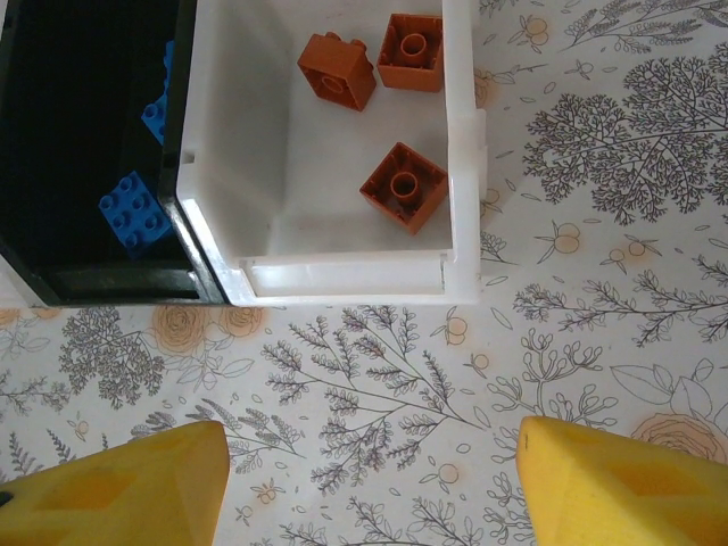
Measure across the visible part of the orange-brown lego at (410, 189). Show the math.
Real span ≈ 3.5 cm
Endpoints: (380, 165), (435, 209)
Span in pixels = √((435 - 380)² + (209 - 165)²) = 70 px
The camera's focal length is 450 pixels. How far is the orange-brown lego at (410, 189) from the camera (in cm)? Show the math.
Depth = focal length · real span / span in pixels = 450 · 3.5 / 70 = 22.5 cm
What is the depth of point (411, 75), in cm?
22.7
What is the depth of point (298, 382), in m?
0.237
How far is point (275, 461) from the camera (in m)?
0.233
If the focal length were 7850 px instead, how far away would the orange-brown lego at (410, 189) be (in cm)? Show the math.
Depth = focal length · real span / span in pixels = 7850 · 3.5 / 70 = 392.5 cm
